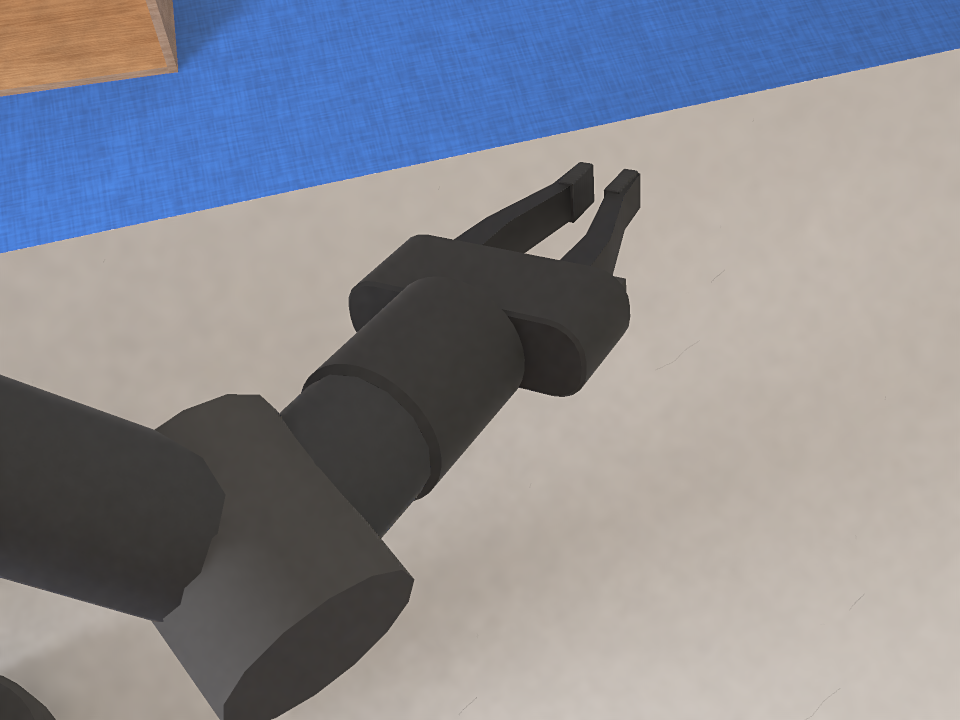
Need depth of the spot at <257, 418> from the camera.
416 mm

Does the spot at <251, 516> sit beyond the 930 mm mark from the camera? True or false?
false

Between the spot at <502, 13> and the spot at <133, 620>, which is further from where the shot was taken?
the spot at <502, 13>

